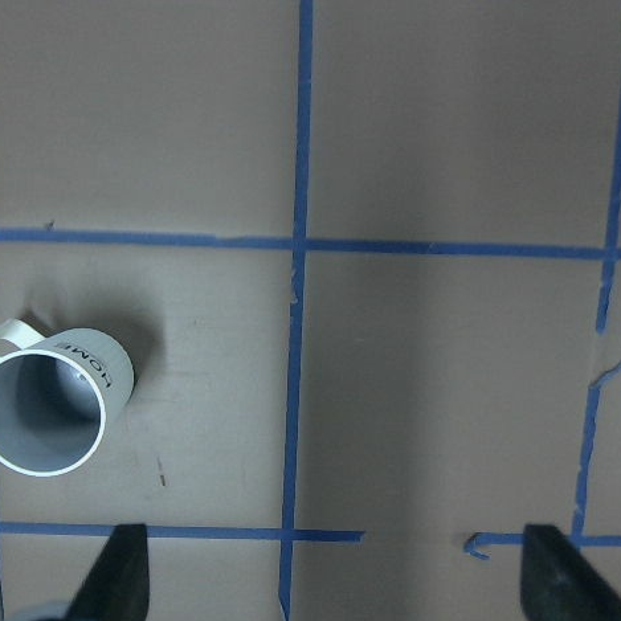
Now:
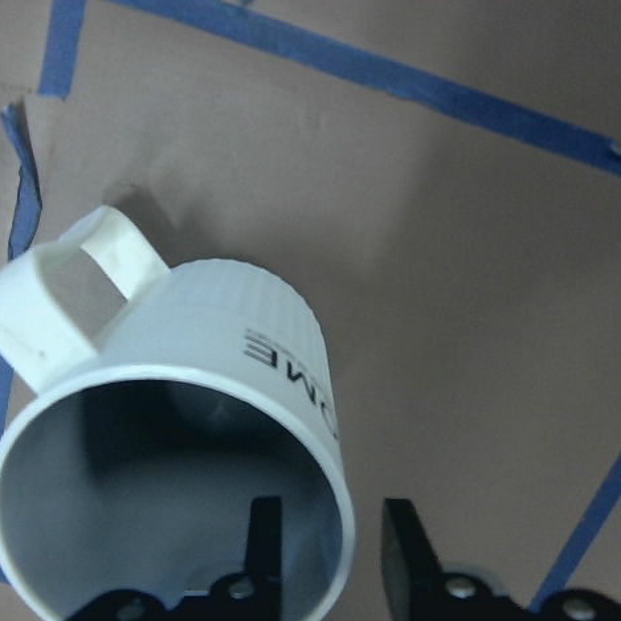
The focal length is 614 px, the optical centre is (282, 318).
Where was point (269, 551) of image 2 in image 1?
on the gripper
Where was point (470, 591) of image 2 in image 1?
on the gripper
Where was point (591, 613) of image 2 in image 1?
on the gripper
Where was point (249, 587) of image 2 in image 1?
on the gripper
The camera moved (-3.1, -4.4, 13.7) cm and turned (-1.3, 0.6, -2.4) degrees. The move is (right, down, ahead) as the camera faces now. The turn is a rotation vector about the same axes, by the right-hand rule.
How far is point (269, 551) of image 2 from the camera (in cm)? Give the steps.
Match in image 1: it moves with the camera, so can't triangulate
Depth by eye: about 12.9 cm
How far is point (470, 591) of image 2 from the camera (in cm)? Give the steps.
Match in image 1: it moves with the camera, so can't triangulate
Depth by eye: about 11.2 cm
